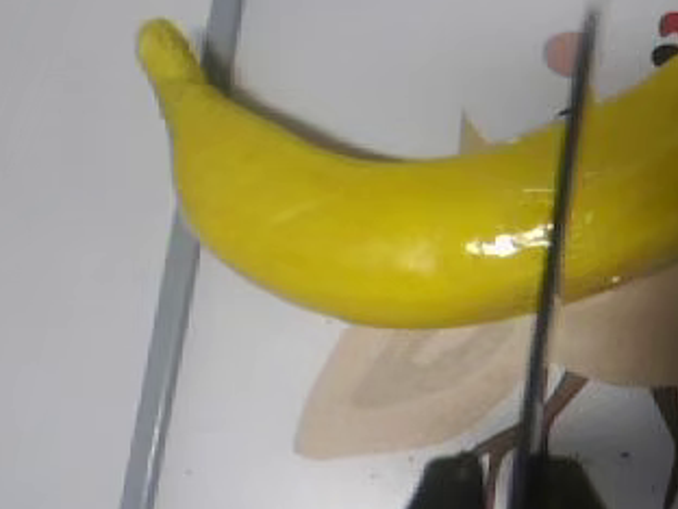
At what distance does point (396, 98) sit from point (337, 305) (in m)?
0.055

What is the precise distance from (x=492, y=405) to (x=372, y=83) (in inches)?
3.10

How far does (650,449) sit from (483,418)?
0.037 m

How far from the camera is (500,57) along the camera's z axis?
0.240 meters

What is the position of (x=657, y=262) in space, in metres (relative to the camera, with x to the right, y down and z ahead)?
(0.062, 0.001, 0.203)

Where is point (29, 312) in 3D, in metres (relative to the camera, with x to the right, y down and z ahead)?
(-0.074, 0.014, 0.274)

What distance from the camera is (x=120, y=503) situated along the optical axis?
257mm

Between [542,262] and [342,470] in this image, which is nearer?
[542,262]

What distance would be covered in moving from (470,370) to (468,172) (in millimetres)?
51

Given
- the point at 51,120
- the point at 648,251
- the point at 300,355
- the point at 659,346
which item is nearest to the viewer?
the point at 648,251

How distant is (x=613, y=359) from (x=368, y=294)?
0.056 meters

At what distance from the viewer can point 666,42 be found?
22.8cm

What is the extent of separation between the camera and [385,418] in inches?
9.41

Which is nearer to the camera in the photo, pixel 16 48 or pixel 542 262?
pixel 542 262

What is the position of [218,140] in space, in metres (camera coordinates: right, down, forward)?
(-0.025, -0.024, 0.227)

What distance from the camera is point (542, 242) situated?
19.9 centimetres

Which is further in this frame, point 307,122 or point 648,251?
point 307,122

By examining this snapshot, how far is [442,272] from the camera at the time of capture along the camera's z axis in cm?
20.6

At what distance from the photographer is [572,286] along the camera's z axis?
0.672ft

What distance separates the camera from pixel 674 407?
22.0cm

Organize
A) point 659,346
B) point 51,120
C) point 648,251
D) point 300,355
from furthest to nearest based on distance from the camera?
1. point 51,120
2. point 300,355
3. point 659,346
4. point 648,251

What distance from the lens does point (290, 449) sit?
0.805ft

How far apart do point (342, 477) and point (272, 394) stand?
25 mm
